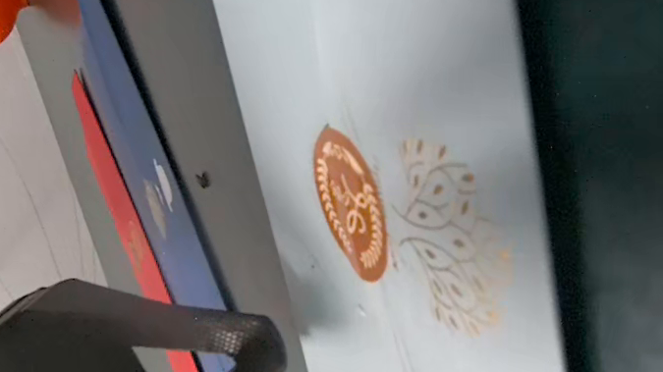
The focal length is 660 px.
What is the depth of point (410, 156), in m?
0.112
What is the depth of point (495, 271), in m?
0.101
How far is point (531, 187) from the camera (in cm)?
8.8
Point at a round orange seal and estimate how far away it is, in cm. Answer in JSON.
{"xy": [350, 201], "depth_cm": 13.6}
